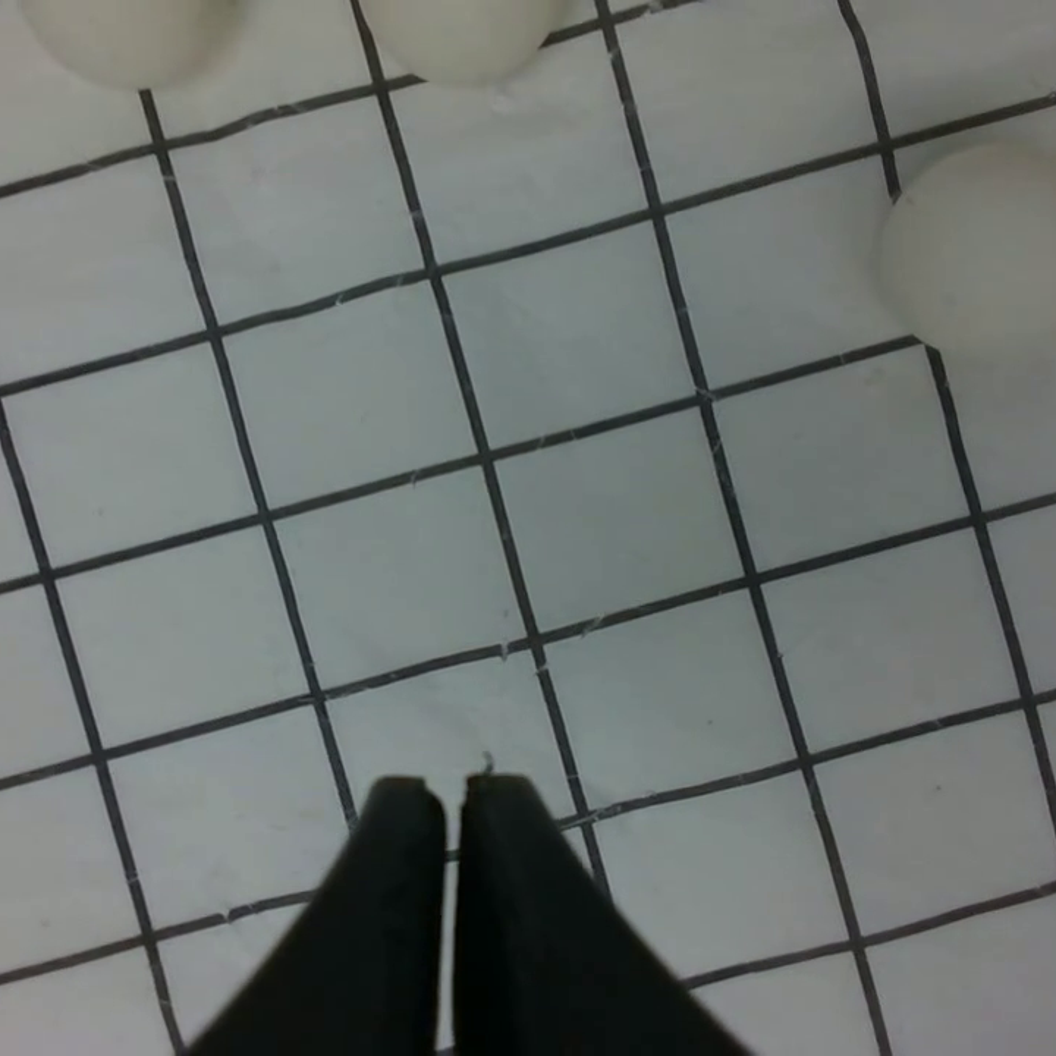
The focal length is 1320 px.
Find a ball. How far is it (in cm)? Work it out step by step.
Pixel: (995, 244)
Endpoints: (931, 167), (1052, 329)
Apparent span = sqrt((1052 - 931)^2 + (329 - 167)^2) = 202 px
Actual span ≈ 3.8 cm
Depth = focal length * actual span / apparent span = 1320 * 3.8 / 202 = 24.8 cm
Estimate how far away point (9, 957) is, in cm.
27.9
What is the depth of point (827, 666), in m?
0.28
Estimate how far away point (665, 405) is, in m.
0.28
